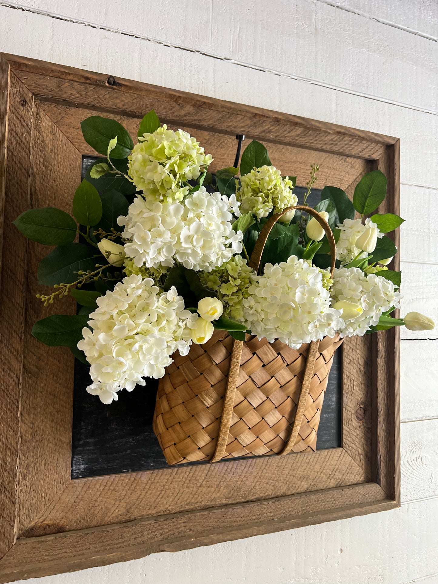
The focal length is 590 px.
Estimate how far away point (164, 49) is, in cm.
124.6
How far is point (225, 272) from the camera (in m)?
0.948
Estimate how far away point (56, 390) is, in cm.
111.0
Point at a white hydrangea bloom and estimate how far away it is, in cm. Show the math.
Location: (134, 335)
Edges: (89, 392), (173, 287)
Size in pixels = sqrt((173 - 89)^2 + (392 - 287)^2) = 134 px
Actual size ≈ 19.3 cm
Depth = focal length * actual size / size in pixels = 590 * 19.3 / 134 = 85.0 cm
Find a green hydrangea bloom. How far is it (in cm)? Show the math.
Location: (166, 163)
Edges: (132, 181), (199, 146)
Size in pixels = sqrt((199 - 132)^2 + (181 - 146)^2) = 76 px
Actual size ≈ 11.1 cm
Depth = focal length * actual size / size in pixels = 590 * 11.1 / 76 = 86.2 cm
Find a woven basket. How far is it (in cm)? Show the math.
Location: (244, 391)
Edges: (168, 463), (335, 256)
Size in pixels = sqrt((335 - 168)^2 + (463 - 256)^2) = 266 px
Actual size ≈ 45.4 cm
Depth = focal length * actual size / size in pixels = 590 * 45.4 / 266 = 100.7 cm
